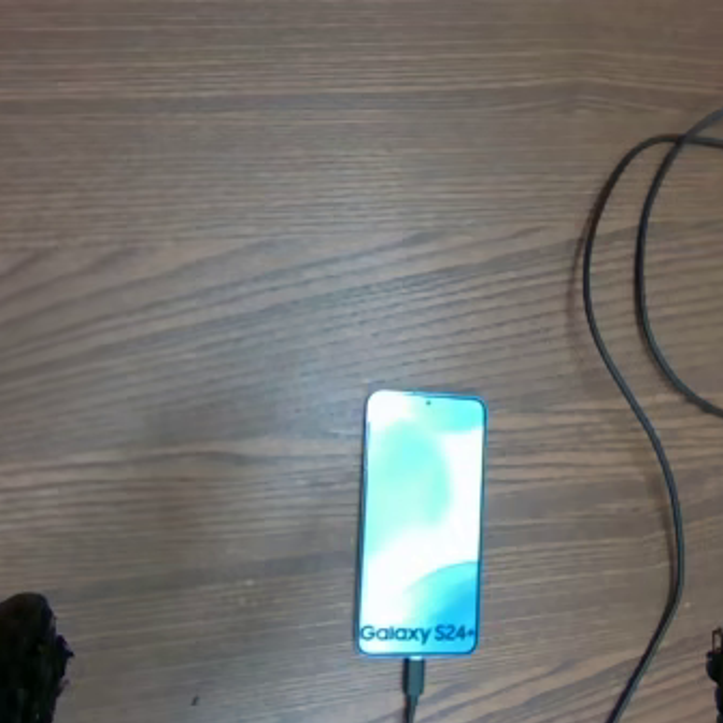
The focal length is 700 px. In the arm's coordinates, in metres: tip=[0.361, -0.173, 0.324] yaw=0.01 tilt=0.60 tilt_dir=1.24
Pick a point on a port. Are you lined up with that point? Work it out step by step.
Port: pixel (420, 655)
Where the gripper would land if lowered vertically: (274, 500)
Gap right in the picture ≈ 0.089 m
Gap up in the picture ≈ -0.092 m
Picture right, in the arm's axes = (cos(yaw), sin(yaw)) = (cos(0.01), sin(0.01)) = (1.000, 0.010)
Picture up, in the arm's axes = (-sin(yaw), cos(yaw)) = (-0.010, 1.000)
Move = gap right * picture right + gap up * picture up = 0.089 * (1.000, 0.010) + (-0.092) * (-0.010, 1.000) = (0.090, -0.091) m
New position = tip + move = (0.361, -0.173) + (0.090, -0.091) = (0.451, -0.264) m
Distance to move = sqrt(0.090^2 + (-0.091)^2) = 0.128 m
Lined up (within 0.02 m)? 0.128 >= 0.02, so no
